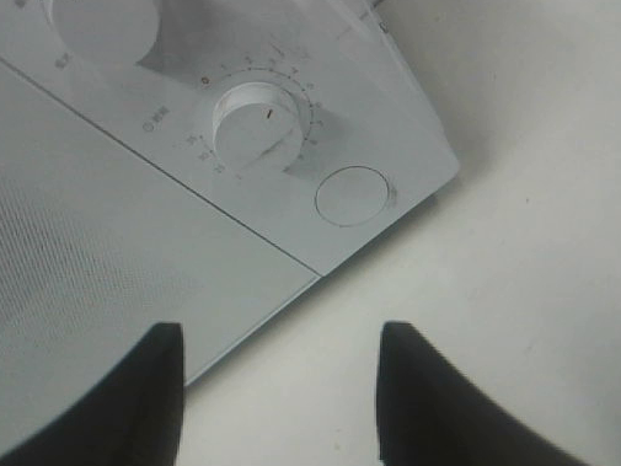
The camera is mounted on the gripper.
Input: what is distance between the round button at (353,194) and point (509,348)
1) 5.9 centimetres 2) 25.1 centimetres 3) 15.5 centimetres 4) 9.5 centimetres
Output: 4) 9.5 centimetres
Input: What is the distance between the camera and the round button at (353,194)?
1) 28.9 centimetres 2) 17.8 centimetres 3) 47.0 centimetres
Output: 1) 28.9 centimetres
Input: Guess how far point (535,26) is from the lens.
1) 33.3 centimetres 2) 20.9 centimetres
Output: 1) 33.3 centimetres
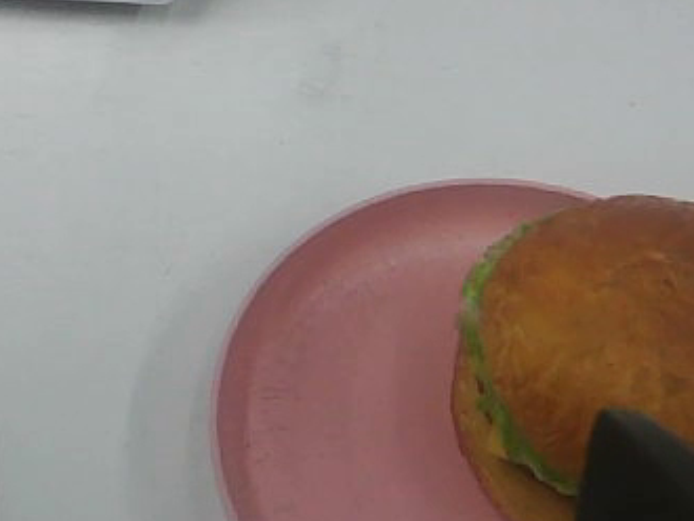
Input: what is distance between point (177,341) and the burger at (644,330)
1) 18.8 centimetres 2) 39.0 centimetres 3) 9.1 centimetres
Output: 1) 18.8 centimetres
Input: What is the distance between the camera and the burger at (644,330)?
1) 6.8 centimetres 2) 14.0 centimetres 3) 28.6 centimetres 4) 58.4 centimetres
Output: 3) 28.6 centimetres
Input: Guess how far the pink plate at (343,459) is from the lens.
1) 37.1 centimetres 2) 210.7 centimetres 3) 118.2 centimetres 4) 66.3 centimetres
Output: 1) 37.1 centimetres
